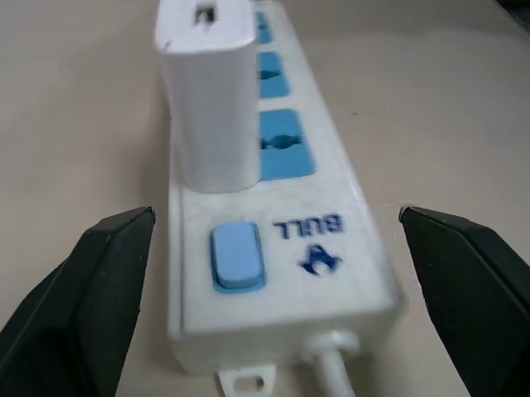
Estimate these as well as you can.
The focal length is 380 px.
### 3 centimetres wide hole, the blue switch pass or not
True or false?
True.

